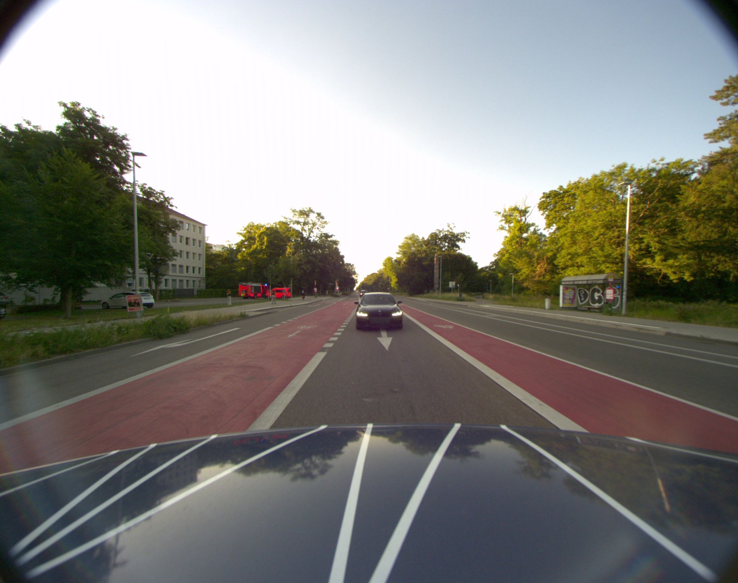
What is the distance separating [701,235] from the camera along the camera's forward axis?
31498 mm

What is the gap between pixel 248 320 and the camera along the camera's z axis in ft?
52.2

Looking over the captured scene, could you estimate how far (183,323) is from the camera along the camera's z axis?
10.7m

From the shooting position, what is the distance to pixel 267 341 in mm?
8966

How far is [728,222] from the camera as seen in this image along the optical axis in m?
29.0

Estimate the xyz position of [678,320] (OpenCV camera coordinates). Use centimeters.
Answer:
(1657, 142, 1393)

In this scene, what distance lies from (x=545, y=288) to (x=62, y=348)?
4284 centimetres

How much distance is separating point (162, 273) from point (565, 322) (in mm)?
47169

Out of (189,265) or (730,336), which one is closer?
(730,336)

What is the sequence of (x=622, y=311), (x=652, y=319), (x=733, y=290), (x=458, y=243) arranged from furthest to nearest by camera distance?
(x=458, y=243) > (x=733, y=290) > (x=622, y=311) > (x=652, y=319)

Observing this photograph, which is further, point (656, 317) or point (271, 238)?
point (271, 238)

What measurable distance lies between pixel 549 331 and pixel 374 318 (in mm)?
7563

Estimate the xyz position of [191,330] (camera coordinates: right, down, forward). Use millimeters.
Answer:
(-7591, 1547, 10983)

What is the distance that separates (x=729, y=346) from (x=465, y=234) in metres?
72.6

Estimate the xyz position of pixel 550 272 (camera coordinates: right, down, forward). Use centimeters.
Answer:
(2421, -292, 3482)

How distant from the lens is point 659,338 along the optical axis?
10.3 metres

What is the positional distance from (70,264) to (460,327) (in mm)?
19222

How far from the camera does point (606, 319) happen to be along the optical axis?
1532 cm

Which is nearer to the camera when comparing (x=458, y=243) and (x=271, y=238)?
(x=271, y=238)

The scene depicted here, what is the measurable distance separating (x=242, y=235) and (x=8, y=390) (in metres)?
76.7

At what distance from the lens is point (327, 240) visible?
6372cm

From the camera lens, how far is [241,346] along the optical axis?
323 inches

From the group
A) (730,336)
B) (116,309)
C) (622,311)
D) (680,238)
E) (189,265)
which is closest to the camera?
(730,336)
